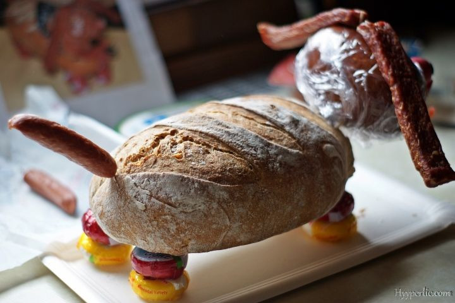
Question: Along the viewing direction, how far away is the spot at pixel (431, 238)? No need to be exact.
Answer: Roughly 81cm

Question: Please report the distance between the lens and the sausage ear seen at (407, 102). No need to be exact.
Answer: Roughly 73cm

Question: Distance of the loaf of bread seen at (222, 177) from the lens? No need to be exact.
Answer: Roughly 71cm

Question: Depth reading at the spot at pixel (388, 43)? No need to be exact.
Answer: Roughly 75cm

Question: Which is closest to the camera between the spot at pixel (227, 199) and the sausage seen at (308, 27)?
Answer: The spot at pixel (227, 199)

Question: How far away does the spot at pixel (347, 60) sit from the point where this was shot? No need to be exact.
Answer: Roughly 78cm

